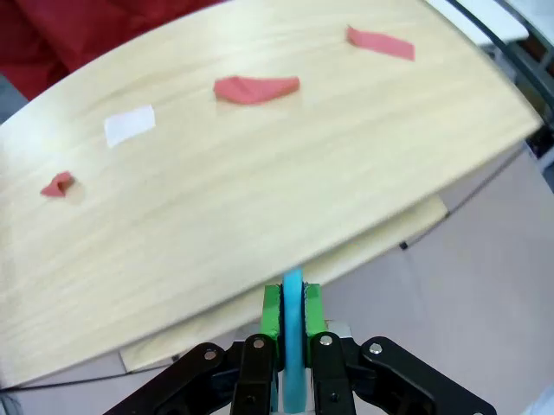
Q: Between the point at [221, 332] and the duster at [293, 363], which is nearer the lens?
A: The duster at [293, 363] is in front.
Q: What's the distance to the point at [173, 313] from the camera position? Roughly is fine.
A: Maybe 5 in.
Q: Which is farther away in this picture, the point at [331, 220] or the point at [182, 341]?
A: Looks like the point at [182, 341].
Q: What is the depth value of the point at [188, 334]? Roughly is fine.
A: That's 11 in.
Q: For the point at [106, 290] and the point at [440, 70], whose distance to the camera is larger?
A: The more distant is the point at [440, 70].
Q: How distant is the duster at [293, 363] from the point at [221, 332]? Roughly is fine.
A: 7 in or so.
Q: Any idea how far the point at [331, 220] is from the point at [182, 341]? Roughly is fine.
A: Around 9 in, point to point.
